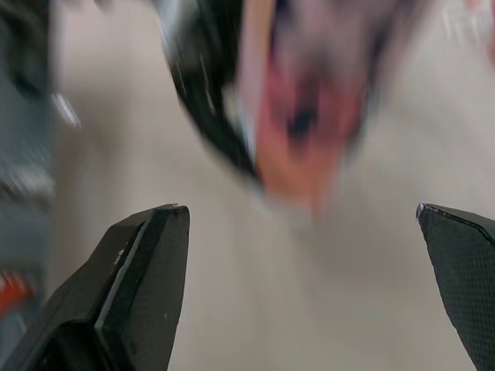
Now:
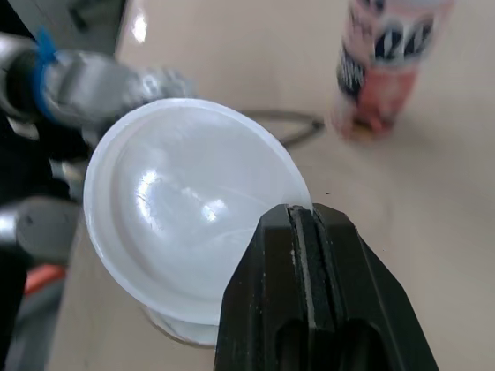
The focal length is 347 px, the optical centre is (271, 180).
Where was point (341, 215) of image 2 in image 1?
on the gripper
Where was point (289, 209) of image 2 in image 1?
on the gripper
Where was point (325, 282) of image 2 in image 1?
on the gripper
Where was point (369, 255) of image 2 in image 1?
on the gripper
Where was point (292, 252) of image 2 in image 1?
on the gripper
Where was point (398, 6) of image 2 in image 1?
out of view
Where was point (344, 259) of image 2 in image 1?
on the gripper
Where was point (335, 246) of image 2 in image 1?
on the gripper
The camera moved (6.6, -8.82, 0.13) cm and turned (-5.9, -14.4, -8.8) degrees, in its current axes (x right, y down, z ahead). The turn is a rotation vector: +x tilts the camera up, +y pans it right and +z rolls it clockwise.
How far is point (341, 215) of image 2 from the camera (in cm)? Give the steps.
Match in image 1: it moves with the camera, so can't triangulate
Depth by eye ≈ 8.2 cm
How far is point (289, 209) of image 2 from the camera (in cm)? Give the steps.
Match in image 1: it moves with the camera, so can't triangulate
Depth by eye ≈ 8.6 cm
